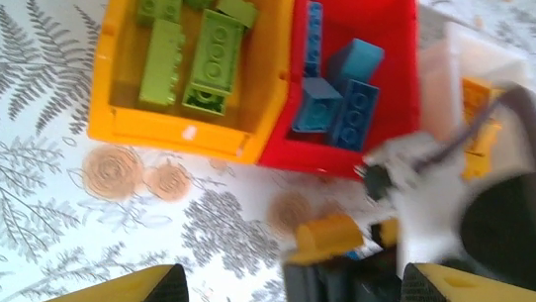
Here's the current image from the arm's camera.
If the arm on the image's right takes whichever of the two is further right, which does it take, the blue brick at column 321, row 100 or the green brick at column 215, row 65? the blue brick
If x runs from the photo's left edge rightward, is the green brick at column 215, row 65's x minus the blue brick at column 321, row 100's x positive? no
